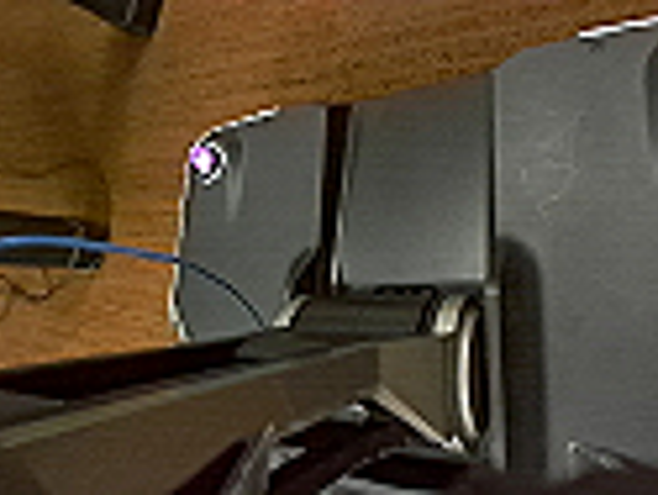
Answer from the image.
Depth to the spot at pixel [13, 387], please.
Answer:
20.6cm
65cm: is the spot at pixel [34, 50] farther than that from the camera? Write 1 for yes and 0 for no.
Answer:
1
How far away from the viewer does the spot at pixel [402, 39] sit?
Answer:
80.0cm
Which one is less deep in the scene, the spot at pixel [592, 192] or the spot at pixel [102, 97]?
Answer:
The spot at pixel [592, 192]
How far apart, point to point, are the spot at pixel [34, 50] and the spot at pixel [402, 39]?
Answer:
114.1cm
How much distance separates the camera from the spot at pixel [128, 113]?
Answer:
114.6cm
